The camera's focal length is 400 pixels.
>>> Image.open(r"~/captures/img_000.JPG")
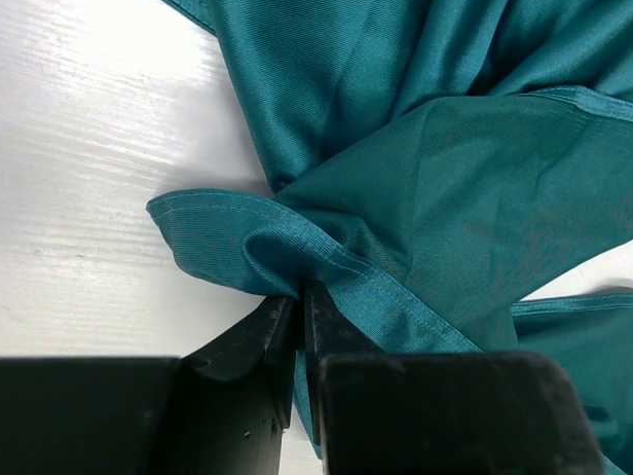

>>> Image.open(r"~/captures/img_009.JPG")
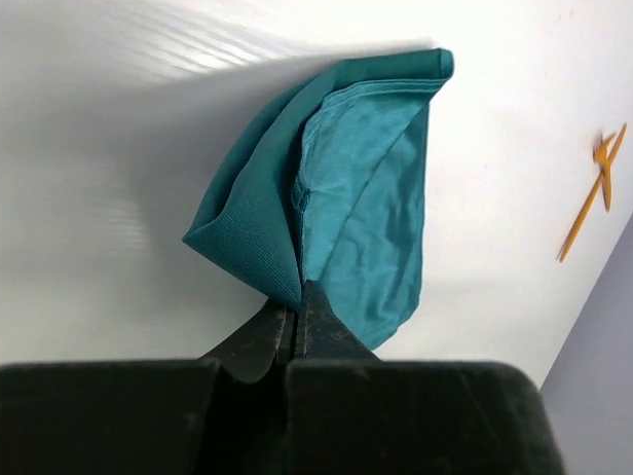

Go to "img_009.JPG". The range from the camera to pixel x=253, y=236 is 12.6 cm.
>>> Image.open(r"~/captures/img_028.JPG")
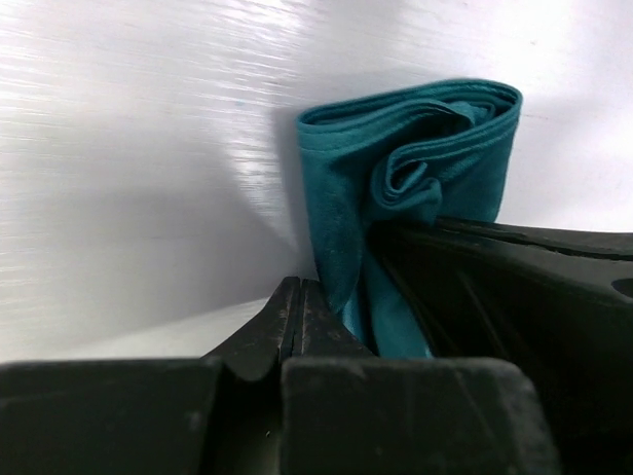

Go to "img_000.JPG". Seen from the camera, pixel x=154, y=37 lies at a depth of 14.9 cm.
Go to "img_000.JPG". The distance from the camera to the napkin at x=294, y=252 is 14.7 cm.
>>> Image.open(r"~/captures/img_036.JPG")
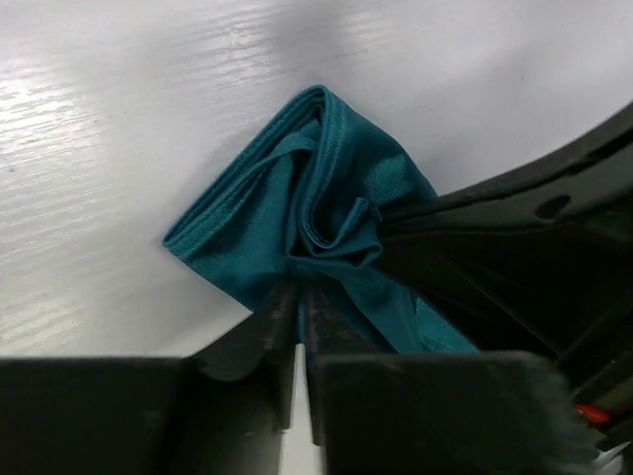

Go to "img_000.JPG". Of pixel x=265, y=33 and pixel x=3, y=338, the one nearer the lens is pixel x=265, y=33.
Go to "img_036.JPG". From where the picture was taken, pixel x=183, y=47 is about 13.1 cm away.
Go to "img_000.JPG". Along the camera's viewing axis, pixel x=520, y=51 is 17.2 cm out.
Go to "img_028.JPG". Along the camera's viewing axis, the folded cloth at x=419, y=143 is 11.9 cm out.
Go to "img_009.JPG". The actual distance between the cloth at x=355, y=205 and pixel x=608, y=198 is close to 48.1 cm.
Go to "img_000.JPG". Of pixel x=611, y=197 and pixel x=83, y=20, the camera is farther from pixel x=611, y=197.
